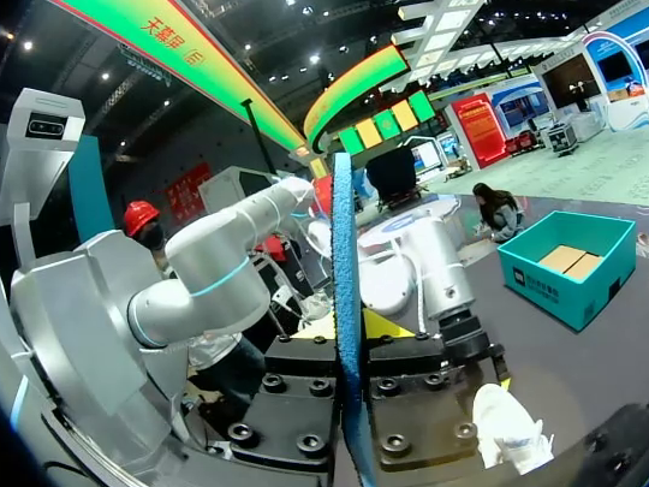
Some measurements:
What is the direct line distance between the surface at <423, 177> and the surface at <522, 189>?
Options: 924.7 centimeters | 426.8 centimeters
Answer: 426.8 centimeters
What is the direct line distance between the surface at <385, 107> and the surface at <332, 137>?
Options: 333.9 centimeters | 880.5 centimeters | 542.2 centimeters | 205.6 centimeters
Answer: 205.6 centimeters
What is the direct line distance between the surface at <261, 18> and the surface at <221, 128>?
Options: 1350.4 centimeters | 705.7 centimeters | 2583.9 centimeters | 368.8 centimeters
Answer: 368.8 centimeters
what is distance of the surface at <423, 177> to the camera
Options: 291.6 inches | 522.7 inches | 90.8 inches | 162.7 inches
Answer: 291.6 inches
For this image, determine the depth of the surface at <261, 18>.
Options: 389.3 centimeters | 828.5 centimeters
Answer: 389.3 centimeters
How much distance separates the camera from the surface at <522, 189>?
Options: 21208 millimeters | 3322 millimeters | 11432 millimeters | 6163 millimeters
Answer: 3322 millimeters
